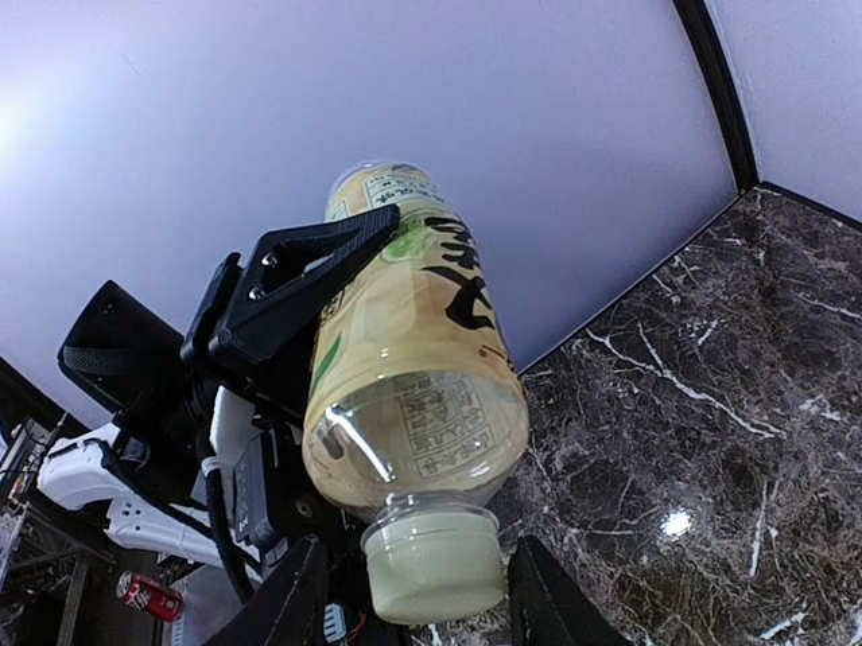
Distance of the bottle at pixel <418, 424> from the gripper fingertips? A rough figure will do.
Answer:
3 centimeters
